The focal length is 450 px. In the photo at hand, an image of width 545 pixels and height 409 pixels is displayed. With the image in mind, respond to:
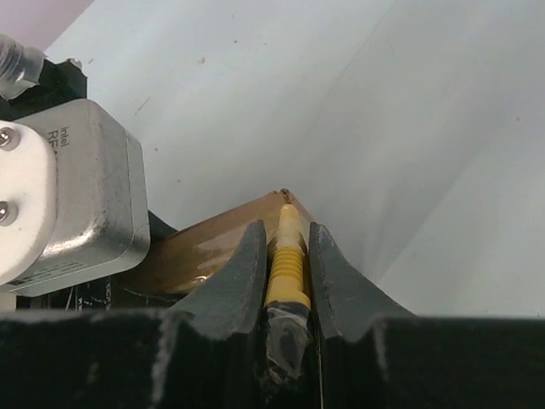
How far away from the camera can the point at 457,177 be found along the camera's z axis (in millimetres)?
321

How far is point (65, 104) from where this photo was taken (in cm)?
11.7

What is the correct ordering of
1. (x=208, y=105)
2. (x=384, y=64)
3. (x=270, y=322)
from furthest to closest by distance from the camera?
(x=208, y=105) → (x=384, y=64) → (x=270, y=322)

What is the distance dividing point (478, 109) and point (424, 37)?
9.5cm

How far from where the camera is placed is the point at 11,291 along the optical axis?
0.125 meters

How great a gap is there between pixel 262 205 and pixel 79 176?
0.372ft

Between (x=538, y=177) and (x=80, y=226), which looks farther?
(x=538, y=177)

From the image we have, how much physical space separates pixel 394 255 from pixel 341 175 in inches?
3.21

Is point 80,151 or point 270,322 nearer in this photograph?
point 270,322

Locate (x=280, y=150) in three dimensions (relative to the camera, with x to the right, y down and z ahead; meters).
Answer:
(0.007, -0.049, 0.396)

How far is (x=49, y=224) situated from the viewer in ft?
0.345

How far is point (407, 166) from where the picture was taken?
1.118 ft

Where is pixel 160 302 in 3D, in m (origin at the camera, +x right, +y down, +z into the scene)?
(-0.056, 0.048, 0.225)

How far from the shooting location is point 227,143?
1.393ft

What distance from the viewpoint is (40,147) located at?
0.110 metres

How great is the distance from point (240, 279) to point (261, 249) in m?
0.021

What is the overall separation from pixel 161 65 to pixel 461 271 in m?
0.395

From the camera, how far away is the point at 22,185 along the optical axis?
4.20 inches

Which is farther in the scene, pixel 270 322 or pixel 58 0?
pixel 58 0

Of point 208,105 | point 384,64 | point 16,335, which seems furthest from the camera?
point 208,105

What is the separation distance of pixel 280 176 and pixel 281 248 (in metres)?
0.266

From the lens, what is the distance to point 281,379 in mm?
86

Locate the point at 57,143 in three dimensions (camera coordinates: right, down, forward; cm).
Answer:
(-5.4, -1.6, 11.3)
